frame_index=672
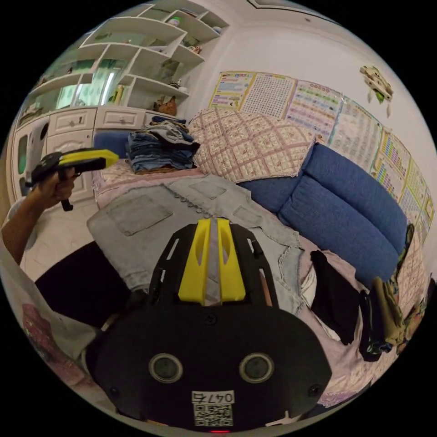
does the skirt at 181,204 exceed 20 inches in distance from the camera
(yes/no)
yes

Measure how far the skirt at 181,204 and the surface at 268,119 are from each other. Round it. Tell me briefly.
About 58 inches.

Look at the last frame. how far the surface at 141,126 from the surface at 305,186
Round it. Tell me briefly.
Roughly 110 inches.

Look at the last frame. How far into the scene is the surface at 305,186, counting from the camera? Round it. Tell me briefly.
Roughly 46 inches from the viewpoint.

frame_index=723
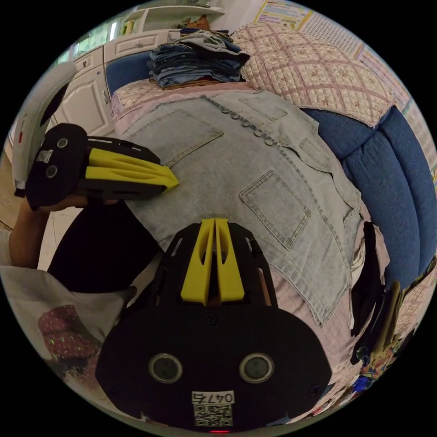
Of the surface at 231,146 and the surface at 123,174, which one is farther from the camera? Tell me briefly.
The surface at 231,146 is deeper.

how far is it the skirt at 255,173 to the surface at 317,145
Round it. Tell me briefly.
Approximately 28 inches.

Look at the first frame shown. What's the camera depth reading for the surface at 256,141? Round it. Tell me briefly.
Around 50 inches.

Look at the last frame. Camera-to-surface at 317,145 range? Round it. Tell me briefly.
26 inches from the camera.

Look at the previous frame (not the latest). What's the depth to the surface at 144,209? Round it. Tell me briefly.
Roughly 28 inches.

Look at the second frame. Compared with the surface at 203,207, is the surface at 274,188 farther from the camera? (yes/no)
yes

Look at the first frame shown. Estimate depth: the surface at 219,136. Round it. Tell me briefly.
I'd say 58 inches.

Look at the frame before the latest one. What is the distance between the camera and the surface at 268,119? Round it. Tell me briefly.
Depth: 48 inches.

